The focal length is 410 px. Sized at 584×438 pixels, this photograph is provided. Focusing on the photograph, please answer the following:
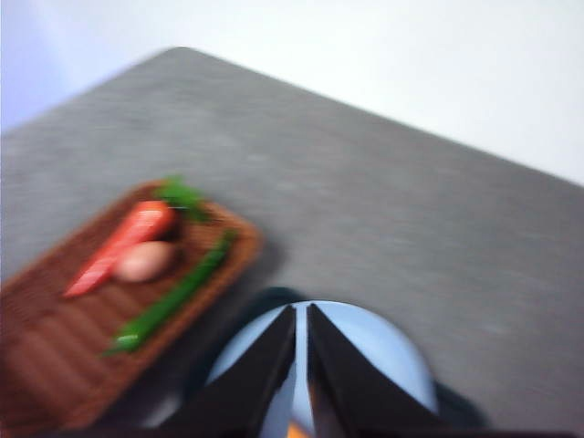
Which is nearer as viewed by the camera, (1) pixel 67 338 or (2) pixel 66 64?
(1) pixel 67 338

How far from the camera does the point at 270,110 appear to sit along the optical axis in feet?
2.478

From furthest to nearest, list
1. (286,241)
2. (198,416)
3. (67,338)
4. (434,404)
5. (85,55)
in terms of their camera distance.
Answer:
1. (85,55)
2. (286,241)
3. (67,338)
4. (434,404)
5. (198,416)

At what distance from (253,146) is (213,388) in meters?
0.633

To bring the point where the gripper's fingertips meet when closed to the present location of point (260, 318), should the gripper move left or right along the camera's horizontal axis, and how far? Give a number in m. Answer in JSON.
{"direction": "left", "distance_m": 0.044}

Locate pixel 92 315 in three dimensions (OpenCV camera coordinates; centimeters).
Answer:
(-23.6, 11.2, 47.3)

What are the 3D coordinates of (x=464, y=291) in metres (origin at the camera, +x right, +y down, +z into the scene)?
(0.193, 0.086, 0.482)

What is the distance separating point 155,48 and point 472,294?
0.914 m

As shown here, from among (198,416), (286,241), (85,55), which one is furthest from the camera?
(85,55)

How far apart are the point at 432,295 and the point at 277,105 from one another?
45.7 cm

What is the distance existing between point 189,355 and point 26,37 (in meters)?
1.115

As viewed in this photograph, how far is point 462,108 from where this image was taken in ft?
2.072

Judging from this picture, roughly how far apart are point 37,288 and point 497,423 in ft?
1.626

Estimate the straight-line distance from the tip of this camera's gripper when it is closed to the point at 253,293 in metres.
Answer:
0.379

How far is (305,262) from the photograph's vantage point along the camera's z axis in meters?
0.520

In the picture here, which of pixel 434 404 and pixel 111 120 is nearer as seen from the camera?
pixel 434 404

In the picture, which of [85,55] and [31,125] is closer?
[31,125]

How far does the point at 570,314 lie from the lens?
1.496 ft

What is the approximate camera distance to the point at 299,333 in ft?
1.454

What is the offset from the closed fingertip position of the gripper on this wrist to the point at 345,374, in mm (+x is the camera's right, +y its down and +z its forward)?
(8, 1, -43)

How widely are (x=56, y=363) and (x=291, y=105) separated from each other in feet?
1.791

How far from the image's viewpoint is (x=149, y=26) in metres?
0.974

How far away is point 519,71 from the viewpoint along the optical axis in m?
0.552

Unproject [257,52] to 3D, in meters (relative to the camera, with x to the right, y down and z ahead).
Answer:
(-0.083, -0.330, 0.824)

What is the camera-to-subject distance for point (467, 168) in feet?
2.048

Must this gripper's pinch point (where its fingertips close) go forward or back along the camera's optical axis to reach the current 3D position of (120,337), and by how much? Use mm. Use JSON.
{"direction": "forward", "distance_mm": 290}

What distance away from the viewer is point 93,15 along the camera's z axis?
108.5 centimetres
